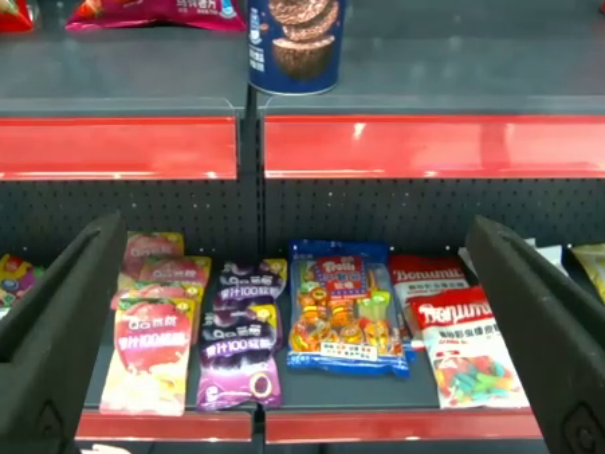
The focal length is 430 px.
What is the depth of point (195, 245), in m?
0.756
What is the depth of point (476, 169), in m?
0.286
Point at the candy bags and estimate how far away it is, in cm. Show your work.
Location: (348, 323)
Edges: (291, 306), (396, 309)
Apparent size = sqrt((396 - 291)**2 + (309 - 306)**2) = 105 px
Actual size ~ 15.4 cm
Depth = focal length * actual size / apparent size = 430 * 15.4 / 105 = 63.1 cm
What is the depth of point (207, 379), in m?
0.580
